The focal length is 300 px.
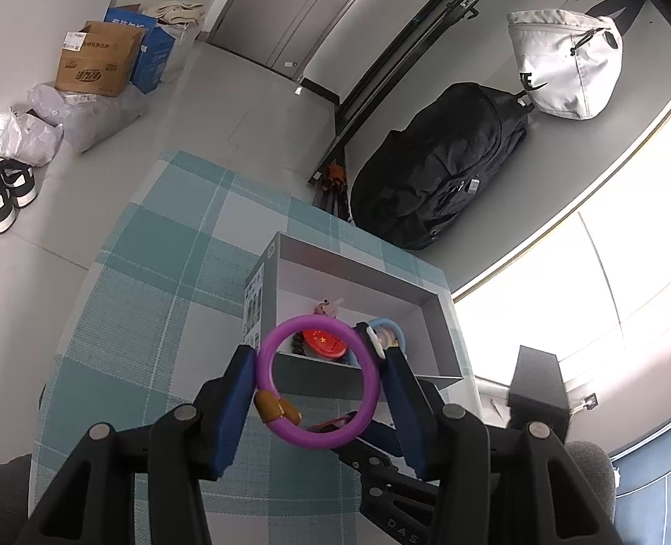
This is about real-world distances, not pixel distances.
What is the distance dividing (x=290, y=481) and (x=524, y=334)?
79.0cm

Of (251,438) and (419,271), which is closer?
(251,438)

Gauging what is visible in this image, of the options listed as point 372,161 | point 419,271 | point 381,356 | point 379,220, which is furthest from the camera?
point 372,161

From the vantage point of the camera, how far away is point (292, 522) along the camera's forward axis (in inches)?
5.82

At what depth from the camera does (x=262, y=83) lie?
1.725m

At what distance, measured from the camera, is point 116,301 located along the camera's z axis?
0.166 meters

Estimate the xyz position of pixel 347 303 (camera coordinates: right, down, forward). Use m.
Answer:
(0.011, 0.030, 0.291)

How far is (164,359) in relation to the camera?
168mm

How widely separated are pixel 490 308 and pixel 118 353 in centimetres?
67.4

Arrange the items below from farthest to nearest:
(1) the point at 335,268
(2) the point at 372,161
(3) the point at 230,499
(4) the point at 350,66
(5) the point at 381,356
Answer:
(4) the point at 350,66 → (2) the point at 372,161 → (1) the point at 335,268 → (3) the point at 230,499 → (5) the point at 381,356

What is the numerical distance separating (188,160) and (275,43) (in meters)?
2.281

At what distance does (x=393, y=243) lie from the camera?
0.642 meters

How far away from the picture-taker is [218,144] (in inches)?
41.41

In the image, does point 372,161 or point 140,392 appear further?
point 372,161

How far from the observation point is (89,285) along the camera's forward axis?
0.156 metres

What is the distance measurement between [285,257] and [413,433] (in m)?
0.180

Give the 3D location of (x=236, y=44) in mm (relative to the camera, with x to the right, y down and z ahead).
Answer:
(-740, -1814, 1789)

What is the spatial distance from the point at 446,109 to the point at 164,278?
60.5cm

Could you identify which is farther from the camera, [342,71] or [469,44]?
[342,71]

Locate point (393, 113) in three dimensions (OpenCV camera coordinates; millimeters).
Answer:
(249, -659, 1113)

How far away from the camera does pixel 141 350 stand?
16.1 centimetres

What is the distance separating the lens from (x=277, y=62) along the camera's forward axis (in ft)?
6.385

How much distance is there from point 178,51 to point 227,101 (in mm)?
395
